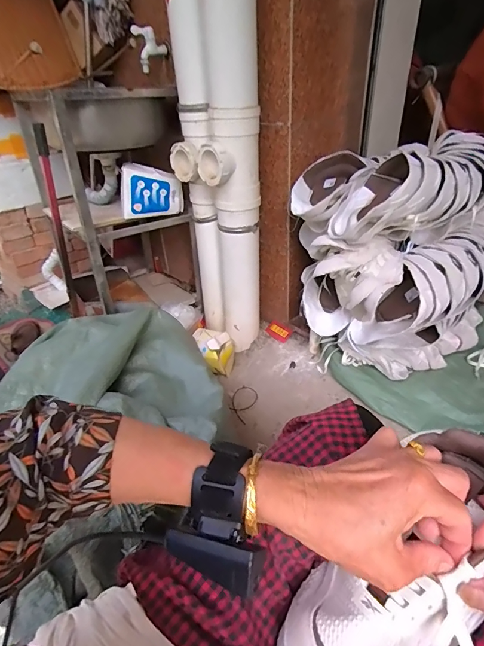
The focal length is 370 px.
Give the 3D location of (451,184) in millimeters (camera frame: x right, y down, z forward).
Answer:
(410, -271, 729)

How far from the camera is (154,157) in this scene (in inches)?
43.63

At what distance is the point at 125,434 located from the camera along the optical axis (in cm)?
26.9

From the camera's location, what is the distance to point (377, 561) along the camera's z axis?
229mm

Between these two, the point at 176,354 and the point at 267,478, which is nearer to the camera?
the point at 267,478

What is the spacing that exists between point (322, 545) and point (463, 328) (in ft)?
2.818

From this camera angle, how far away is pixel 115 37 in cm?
114.4

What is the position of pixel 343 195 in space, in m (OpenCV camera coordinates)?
(0.216, -0.271, 0.796)

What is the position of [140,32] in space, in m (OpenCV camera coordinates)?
(-0.277, -0.790, 1.014)

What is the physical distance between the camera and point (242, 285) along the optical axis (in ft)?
3.457

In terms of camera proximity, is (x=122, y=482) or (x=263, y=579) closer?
(x=122, y=482)

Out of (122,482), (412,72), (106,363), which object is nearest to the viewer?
(122,482)

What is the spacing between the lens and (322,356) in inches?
39.05

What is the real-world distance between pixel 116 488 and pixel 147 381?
1.715 feet

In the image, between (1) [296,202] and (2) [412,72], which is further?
(2) [412,72]

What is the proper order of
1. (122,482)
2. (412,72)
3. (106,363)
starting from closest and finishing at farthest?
(122,482), (106,363), (412,72)

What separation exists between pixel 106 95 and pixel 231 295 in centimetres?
58.1

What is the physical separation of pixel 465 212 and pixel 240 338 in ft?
2.150

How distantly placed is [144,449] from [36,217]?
1.330 metres

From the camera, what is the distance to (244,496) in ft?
0.803

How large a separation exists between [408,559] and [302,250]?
0.863 metres

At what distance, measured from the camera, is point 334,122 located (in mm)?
957

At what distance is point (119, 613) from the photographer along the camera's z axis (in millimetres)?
327
